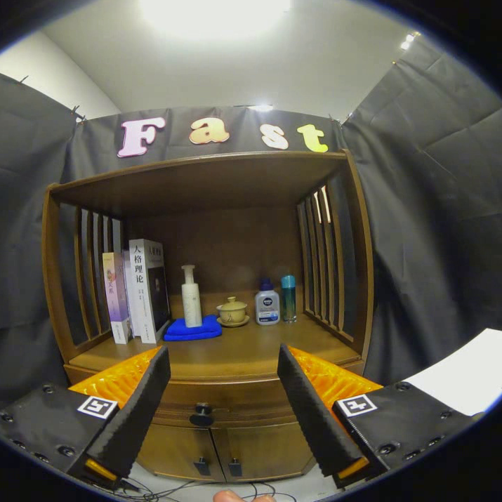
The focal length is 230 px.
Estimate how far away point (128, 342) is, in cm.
47.9
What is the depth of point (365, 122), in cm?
114.0
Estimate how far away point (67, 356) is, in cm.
33.2
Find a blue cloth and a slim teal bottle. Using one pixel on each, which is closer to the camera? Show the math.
Blue cloth: at (208, 331), depth ≈ 51.5 cm
Slim teal bottle: at (288, 283), depth ≈ 58.1 cm
Compare the depths: 51.5 < 58.1
Answer: blue cloth
